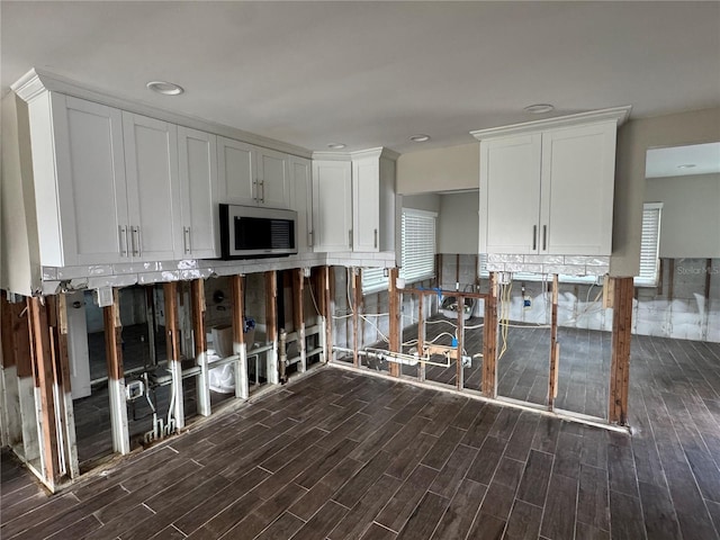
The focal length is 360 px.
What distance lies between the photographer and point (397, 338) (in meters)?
4.33

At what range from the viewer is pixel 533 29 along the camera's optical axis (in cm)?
166

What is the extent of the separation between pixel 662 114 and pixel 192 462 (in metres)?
4.44

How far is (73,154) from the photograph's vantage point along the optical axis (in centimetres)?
225

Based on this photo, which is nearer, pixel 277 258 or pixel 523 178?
pixel 523 178

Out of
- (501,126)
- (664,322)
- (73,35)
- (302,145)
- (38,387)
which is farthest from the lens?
(664,322)

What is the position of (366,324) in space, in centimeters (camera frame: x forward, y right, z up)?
(570, 10, -85)

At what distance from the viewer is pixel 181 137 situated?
2.83 m

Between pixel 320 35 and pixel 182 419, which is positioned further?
pixel 182 419

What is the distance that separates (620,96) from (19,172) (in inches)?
154

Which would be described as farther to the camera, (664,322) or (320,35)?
(664,322)

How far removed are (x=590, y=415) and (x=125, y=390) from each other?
398cm

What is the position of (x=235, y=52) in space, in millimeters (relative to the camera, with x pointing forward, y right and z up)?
(1855, -632, 1108)

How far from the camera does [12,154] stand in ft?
7.66

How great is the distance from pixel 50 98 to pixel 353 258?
296 cm

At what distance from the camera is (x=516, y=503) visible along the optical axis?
232cm

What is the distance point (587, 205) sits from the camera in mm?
2877

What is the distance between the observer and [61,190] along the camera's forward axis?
7.18 ft

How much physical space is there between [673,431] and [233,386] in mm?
4256

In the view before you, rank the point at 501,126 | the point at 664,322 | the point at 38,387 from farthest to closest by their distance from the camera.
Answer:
the point at 664,322
the point at 501,126
the point at 38,387

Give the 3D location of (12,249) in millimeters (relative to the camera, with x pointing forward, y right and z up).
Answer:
(2504, -2383, 143)

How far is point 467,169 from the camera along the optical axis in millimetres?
3668

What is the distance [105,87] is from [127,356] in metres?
4.16
